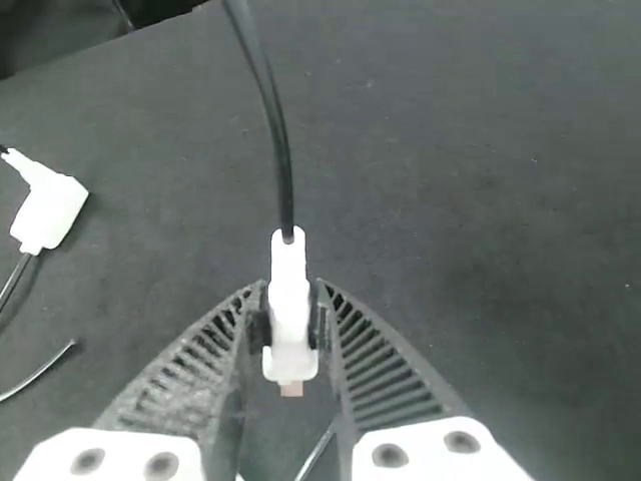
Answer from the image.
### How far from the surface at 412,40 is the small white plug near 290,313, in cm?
Best guess: 28.3 centimeters.

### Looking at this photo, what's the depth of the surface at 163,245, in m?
0.295 meters or so.

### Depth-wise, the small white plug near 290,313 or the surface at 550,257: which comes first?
It's the small white plug near 290,313.

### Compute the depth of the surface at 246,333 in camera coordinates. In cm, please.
It's roughly 11.1 centimeters from the lens.

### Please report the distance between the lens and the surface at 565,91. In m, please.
Depth: 0.295 meters.

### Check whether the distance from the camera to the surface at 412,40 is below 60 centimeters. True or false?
True.

